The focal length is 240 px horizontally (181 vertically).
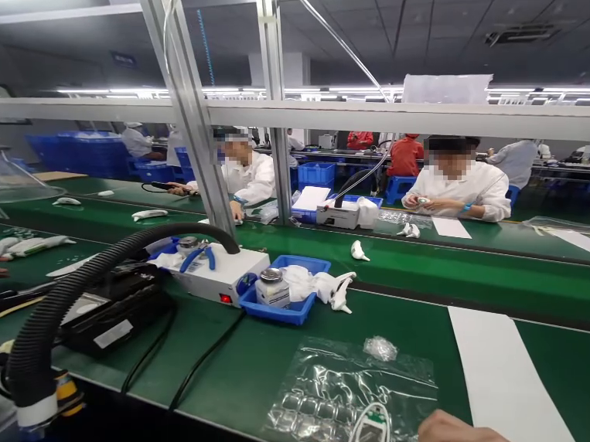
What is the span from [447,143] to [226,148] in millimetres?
1118

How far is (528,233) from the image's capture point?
87.8 centimetres

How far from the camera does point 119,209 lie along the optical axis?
4.429ft

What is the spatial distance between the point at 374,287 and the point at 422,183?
3.124 ft

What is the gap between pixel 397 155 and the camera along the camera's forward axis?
124.20 inches

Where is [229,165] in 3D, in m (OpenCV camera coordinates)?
(-0.358, -0.417, 1.499)

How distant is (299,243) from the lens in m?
1.026

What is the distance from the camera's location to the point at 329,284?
0.526m

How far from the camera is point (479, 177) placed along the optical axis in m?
0.973

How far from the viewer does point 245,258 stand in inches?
21.96

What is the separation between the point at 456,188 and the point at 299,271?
0.955 m

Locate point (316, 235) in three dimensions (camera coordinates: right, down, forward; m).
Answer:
(0.090, 0.081, 0.965)

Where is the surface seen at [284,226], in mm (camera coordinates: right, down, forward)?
(-37, 31, 996)

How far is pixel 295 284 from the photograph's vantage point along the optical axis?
56.0 cm

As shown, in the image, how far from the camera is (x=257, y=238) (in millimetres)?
1610

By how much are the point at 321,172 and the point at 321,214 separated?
256.9 cm
